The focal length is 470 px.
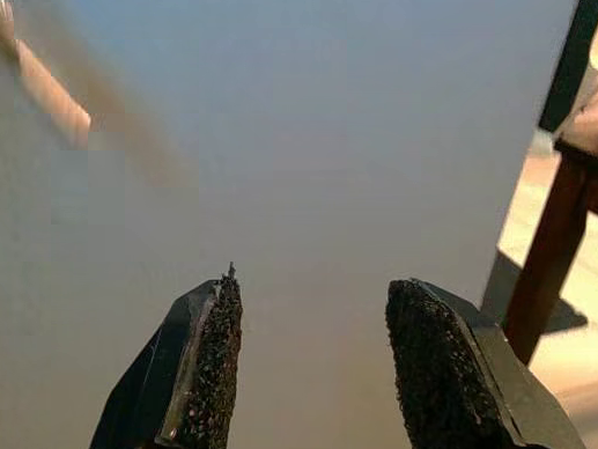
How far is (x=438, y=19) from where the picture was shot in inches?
9.83

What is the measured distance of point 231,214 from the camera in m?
0.26

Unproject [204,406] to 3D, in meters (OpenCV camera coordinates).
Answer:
(-0.015, 0.029, 0.074)

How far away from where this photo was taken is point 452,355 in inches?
3.08

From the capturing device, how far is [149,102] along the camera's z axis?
0.709ft

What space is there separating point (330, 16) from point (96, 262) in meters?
0.17

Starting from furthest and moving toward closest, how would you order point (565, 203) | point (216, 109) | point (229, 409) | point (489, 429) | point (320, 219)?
point (565, 203)
point (320, 219)
point (216, 109)
point (229, 409)
point (489, 429)

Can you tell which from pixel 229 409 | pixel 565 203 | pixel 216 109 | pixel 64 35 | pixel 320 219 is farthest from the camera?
pixel 565 203

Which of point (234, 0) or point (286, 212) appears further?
point (286, 212)

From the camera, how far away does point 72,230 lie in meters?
0.23

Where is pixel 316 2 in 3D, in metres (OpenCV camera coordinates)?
(0.008, -0.105, 0.225)

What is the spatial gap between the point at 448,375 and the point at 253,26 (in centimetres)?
18.9

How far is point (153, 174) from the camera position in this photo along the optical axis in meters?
0.23

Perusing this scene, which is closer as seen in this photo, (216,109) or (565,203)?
(216,109)

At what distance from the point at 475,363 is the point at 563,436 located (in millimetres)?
15

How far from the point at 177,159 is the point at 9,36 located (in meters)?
0.09

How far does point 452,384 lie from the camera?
76mm

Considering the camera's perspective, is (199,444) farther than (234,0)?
No

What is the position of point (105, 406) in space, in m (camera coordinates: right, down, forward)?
(-0.030, 0.029, 0.071)

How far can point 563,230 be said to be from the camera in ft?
2.02

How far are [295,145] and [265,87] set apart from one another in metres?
0.04

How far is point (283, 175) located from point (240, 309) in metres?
0.16

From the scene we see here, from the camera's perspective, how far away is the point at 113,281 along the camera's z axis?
253mm
